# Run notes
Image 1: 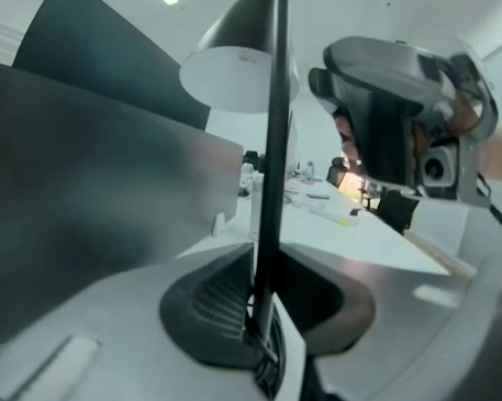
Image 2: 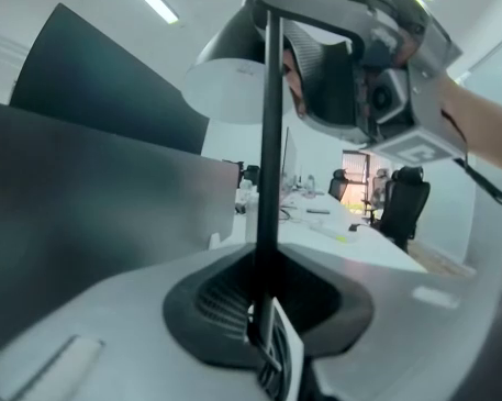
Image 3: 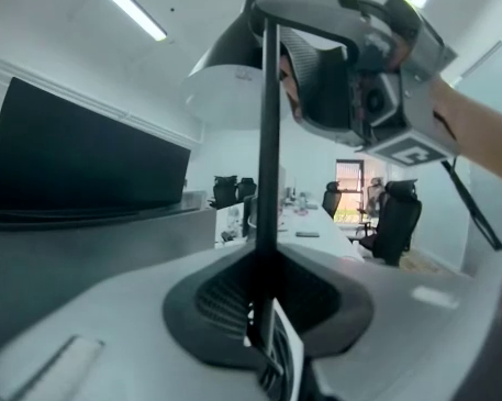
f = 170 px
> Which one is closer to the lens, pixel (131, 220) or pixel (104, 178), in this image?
pixel (131, 220)
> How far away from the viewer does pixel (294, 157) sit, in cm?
406.9 cm
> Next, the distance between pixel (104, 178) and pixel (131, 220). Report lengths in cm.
18.3 cm
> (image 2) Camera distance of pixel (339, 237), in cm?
62.0 cm
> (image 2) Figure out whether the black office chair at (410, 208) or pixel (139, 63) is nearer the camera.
pixel (139, 63)
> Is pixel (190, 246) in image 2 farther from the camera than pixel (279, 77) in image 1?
yes
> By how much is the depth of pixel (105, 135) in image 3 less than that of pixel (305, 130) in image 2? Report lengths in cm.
358.8 cm
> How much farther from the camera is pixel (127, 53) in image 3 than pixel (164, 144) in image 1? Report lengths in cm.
165.3 cm
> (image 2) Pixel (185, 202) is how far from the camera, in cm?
33.9 cm
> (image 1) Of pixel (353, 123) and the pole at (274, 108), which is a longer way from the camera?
pixel (353, 123)
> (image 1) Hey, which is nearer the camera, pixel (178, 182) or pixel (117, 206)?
pixel (117, 206)
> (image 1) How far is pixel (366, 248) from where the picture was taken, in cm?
43.5 cm
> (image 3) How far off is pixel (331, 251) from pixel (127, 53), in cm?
413.1 cm
